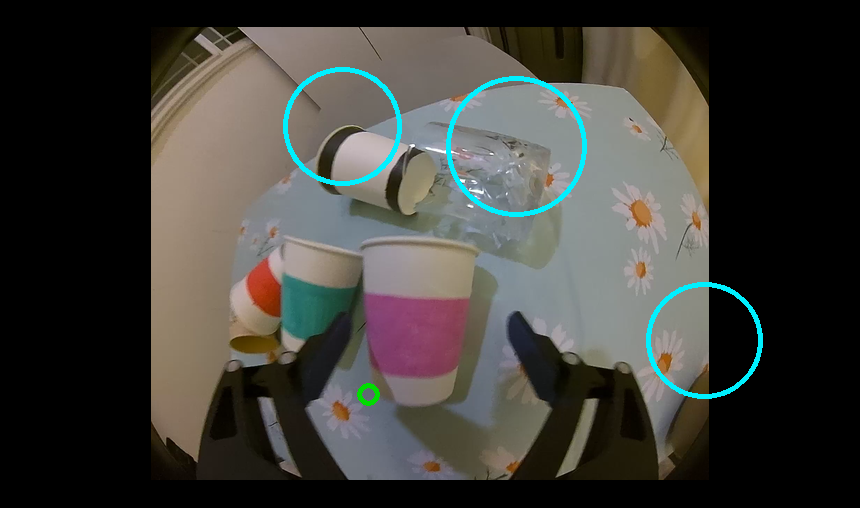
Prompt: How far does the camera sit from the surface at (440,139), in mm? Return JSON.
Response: {"estimate_mm": 116}

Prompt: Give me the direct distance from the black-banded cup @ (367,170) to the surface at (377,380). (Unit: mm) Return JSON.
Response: {"estimate_mm": 141}

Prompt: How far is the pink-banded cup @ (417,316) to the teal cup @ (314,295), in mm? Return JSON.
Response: {"estimate_mm": 82}

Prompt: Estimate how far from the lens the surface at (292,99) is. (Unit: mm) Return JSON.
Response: {"estimate_mm": 824}

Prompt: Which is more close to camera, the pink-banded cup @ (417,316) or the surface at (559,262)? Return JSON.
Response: {"estimate": "pink-banded cup @ (417,316)"}

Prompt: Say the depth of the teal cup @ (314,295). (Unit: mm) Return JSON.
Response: {"estimate_mm": 133}

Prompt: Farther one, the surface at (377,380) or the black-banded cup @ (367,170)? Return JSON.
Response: {"estimate": "black-banded cup @ (367,170)"}

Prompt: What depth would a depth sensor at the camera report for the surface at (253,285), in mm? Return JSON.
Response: {"estimate_mm": 162}

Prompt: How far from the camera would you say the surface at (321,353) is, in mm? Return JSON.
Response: {"estimate_mm": 74}

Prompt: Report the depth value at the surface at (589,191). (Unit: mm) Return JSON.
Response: {"estimate_mm": 134}

